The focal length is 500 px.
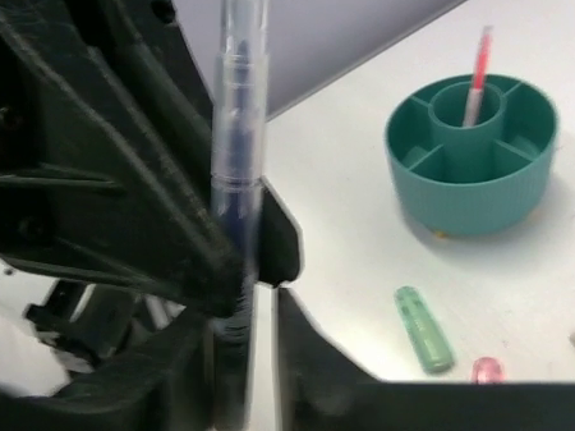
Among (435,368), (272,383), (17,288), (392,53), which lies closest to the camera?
(17,288)

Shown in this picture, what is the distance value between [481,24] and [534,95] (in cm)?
28.4

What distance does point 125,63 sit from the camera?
0.126 metres

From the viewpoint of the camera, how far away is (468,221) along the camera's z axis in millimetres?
465

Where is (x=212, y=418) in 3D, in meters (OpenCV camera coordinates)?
(-0.019, 0.051, 0.122)

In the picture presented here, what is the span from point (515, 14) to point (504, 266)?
41.2cm

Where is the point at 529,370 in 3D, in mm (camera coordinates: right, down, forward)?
(197, 126, 410)

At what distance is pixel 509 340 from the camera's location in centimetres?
43.0

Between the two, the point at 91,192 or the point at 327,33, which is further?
the point at 327,33

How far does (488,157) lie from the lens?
18.12 inches

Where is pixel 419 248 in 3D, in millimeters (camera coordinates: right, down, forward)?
(133, 34, 513)

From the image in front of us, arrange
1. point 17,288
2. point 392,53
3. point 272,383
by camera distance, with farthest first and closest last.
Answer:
point 392,53 > point 272,383 > point 17,288

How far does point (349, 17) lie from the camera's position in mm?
749

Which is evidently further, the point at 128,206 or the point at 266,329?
the point at 266,329

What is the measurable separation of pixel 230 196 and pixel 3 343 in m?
0.619

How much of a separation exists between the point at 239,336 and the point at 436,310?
0.390 m

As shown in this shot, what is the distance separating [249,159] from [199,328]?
39 mm

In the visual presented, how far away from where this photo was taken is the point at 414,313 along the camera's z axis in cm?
45.9

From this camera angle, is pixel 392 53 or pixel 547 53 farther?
pixel 392 53

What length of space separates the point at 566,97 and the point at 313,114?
303mm

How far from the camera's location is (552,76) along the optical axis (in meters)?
0.612

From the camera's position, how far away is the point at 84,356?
0.404 m

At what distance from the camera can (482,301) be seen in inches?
18.05
